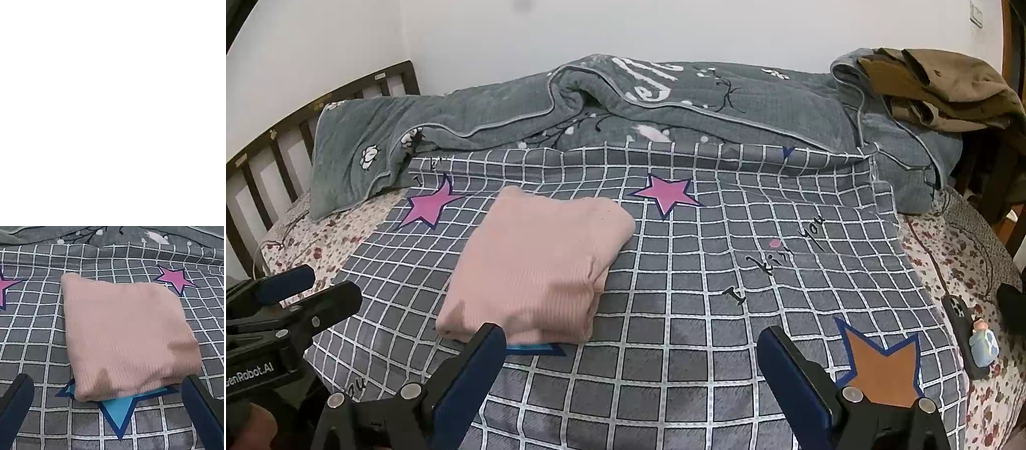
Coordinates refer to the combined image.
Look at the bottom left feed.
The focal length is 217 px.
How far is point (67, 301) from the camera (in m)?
0.386
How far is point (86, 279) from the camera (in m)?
0.453
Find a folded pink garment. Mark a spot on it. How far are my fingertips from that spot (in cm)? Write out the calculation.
Where the fingertips would meet: pixel (107, 375), depth ≈ 13.1 cm
Folded pink garment: pixel (129, 335), depth ≈ 31.3 cm
Ahead = object depth - fingertip depth = 31.3 - 13.1 = 18.2 cm
Right of the fingertips ≈ 3.1 cm
Down from the fingertips ≈ -1.1 cm
Distance = sqrt(ahead^2 + right^2 + down^2) = sqrt(18.2^2 + 3.1^2 + (-1.1)^2) = 18.5 cm
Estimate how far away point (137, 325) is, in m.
0.334
